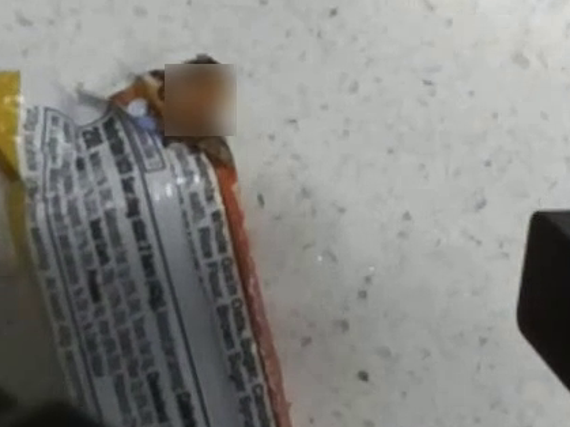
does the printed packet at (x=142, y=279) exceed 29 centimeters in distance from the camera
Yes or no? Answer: No.
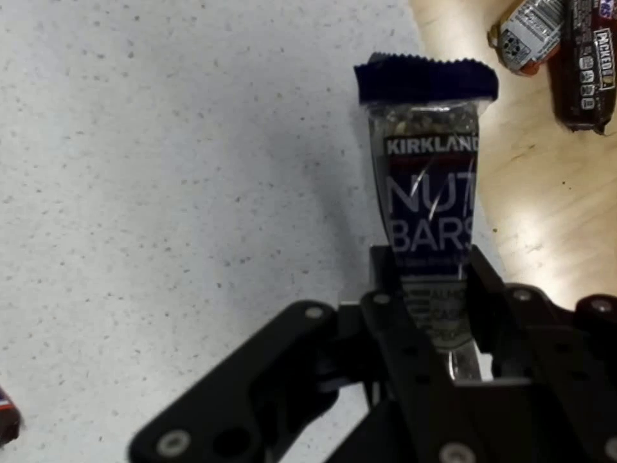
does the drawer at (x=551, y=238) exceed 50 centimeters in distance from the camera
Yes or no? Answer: No.
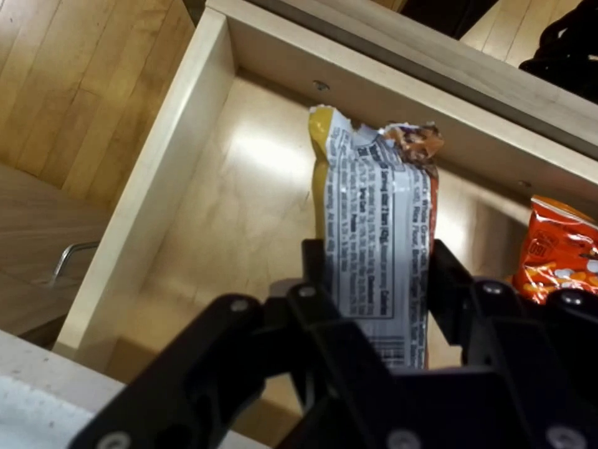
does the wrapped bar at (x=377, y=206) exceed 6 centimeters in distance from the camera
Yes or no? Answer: Yes.
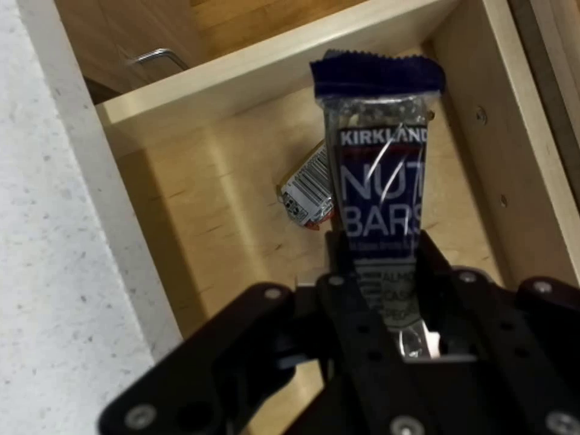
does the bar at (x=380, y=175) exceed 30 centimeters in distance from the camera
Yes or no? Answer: No.
